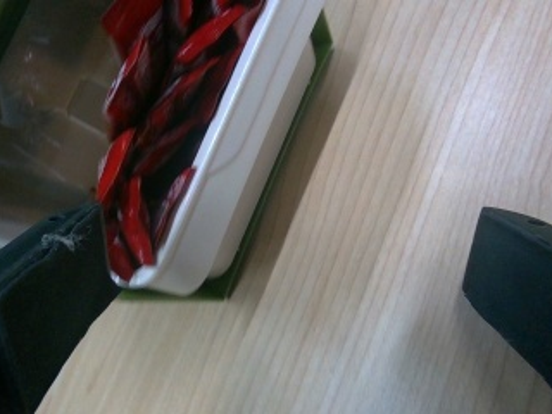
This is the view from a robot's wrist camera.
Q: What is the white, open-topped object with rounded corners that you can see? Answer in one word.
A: Container
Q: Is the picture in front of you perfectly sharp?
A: No, it looks somewhat soft and blurry.
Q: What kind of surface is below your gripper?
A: Light wood-grain surface
Q: What's the length of the vector from the spot at pixel (475, 95) to the red packets at (154, 130)? Tell me briefly.
A: Best guess: 10.9 cm.
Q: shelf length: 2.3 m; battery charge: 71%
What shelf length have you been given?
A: 2.3 m
